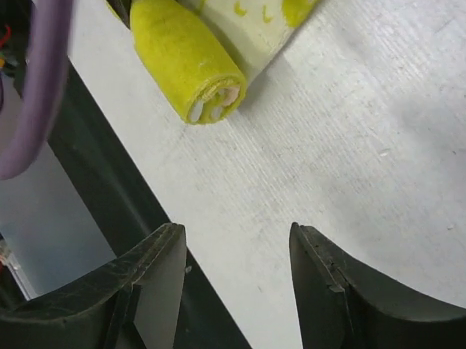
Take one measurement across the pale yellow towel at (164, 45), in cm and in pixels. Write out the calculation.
Actual size ≈ 4.7 cm
Edge pixels: (142, 62), (200, 19)
Size in pixels = √((200 - 142)² + (62 - 19)²) = 72 px
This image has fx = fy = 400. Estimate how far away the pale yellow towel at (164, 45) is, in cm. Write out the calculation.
Depth = focal length · actual size / size in pixels = 400 · 4.7 / 72 = 26.1 cm
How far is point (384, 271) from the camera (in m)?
0.25
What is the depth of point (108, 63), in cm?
36.3
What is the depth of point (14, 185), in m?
0.63
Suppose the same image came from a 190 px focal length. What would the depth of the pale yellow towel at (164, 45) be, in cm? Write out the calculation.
Depth = focal length · actual size / size in pixels = 190 · 4.7 / 72 = 12.4 cm
